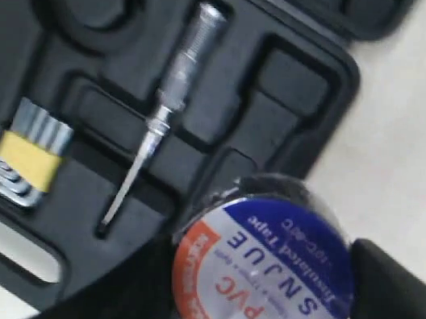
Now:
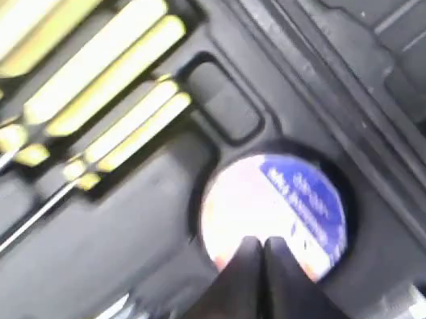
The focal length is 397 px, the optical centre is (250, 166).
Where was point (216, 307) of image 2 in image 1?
on the gripper
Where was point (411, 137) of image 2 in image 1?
out of view
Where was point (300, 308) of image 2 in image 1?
on the gripper
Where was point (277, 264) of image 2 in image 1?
on the gripper
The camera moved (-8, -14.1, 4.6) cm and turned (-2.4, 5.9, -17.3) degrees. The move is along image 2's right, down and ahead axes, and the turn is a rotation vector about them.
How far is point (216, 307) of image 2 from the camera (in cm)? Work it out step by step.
In image 1: it moves with the camera, so can't triangulate
Depth ≈ 7.7 cm
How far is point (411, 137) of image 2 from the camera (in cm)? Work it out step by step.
In image 1: out of view, so can't triangulate
Depth ≈ 12.9 cm
